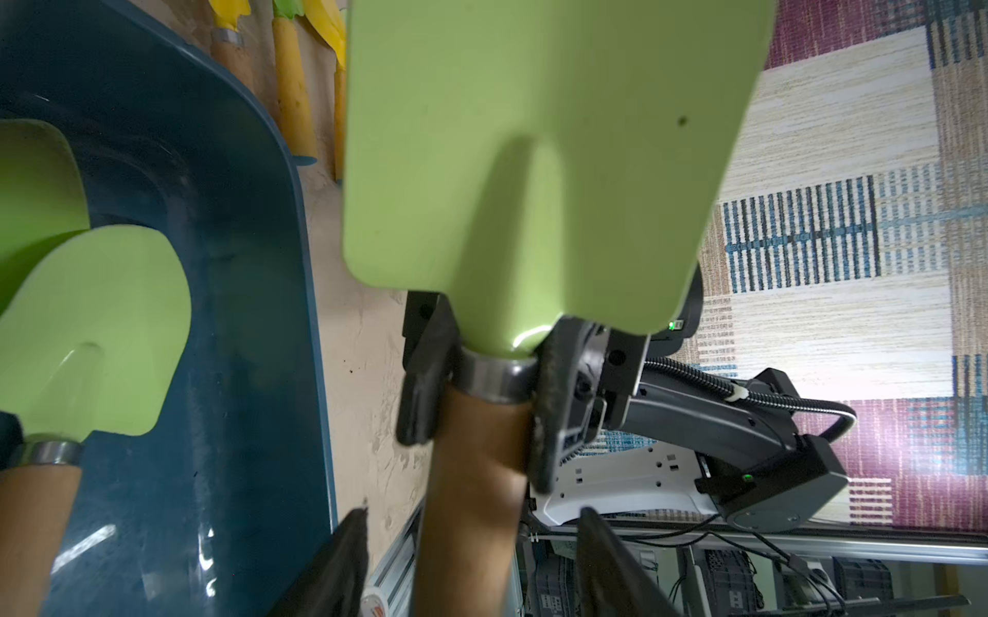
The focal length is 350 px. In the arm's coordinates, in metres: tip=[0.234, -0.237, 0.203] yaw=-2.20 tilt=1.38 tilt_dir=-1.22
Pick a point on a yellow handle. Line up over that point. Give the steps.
Yellow handle: at (293, 95)
Spot straight below the gripper: (78, 494)
Offset right in the image ≈ 0.012 m
Offset up in the image ≈ 0.264 m
Image right, in the arm's axes = (cos(yaw), sin(yaw)) = (cos(-2.20), sin(-2.20)) = (-0.589, -0.808)
Image up, in the arm's axes = (-sin(yaw), cos(yaw)) = (0.808, -0.589)
Move = offset right × image right + offset up × image up = 0.012 × (-0.589, -0.808) + 0.264 × (0.808, -0.589) = (0.206, -0.165) m
Target = tip + move = (0.234, -0.237) + (0.206, -0.165) = (0.440, -0.402) m
Distance to move = √(0.206² + (-0.165)²) = 0.264 m
Already lined up (within 0.02 m)? 0.264 ≥ 0.02, so no
